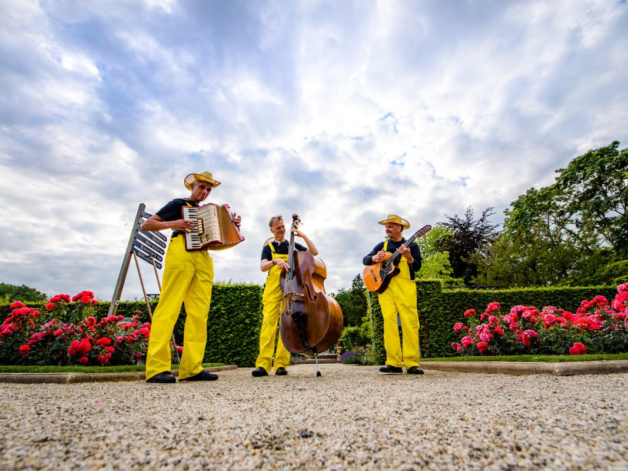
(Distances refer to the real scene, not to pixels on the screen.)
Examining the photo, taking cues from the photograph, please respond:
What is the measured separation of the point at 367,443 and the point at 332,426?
249 millimetres

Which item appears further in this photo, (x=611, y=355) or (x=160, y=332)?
(x=611, y=355)

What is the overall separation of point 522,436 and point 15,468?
1.88m

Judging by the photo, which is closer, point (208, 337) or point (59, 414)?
point (59, 414)

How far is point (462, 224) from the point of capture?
78.4 ft

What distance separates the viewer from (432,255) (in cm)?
2077

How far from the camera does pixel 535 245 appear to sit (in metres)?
15.1

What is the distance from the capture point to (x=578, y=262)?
14389mm

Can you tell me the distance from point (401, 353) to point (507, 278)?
13.3 metres

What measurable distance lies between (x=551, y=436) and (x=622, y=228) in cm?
2376

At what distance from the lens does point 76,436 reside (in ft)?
4.45

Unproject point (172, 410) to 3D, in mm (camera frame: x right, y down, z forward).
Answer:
(-819, 1008, 1887)

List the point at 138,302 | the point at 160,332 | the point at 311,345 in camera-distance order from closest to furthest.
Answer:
1. the point at 160,332
2. the point at 311,345
3. the point at 138,302

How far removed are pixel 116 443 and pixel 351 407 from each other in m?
1.21

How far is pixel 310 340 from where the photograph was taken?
12.8 ft

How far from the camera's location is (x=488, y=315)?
6.16 m

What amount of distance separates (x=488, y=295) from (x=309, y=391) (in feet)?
25.3

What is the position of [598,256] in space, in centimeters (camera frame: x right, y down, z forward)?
(1190, 90, 1394)

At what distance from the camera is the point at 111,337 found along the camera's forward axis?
16.7 feet

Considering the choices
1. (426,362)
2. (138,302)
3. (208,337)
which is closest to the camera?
(426,362)

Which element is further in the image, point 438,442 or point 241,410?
point 241,410

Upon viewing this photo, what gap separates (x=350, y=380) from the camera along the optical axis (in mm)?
3491

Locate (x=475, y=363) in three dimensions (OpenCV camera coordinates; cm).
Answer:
(216, 173, 444)
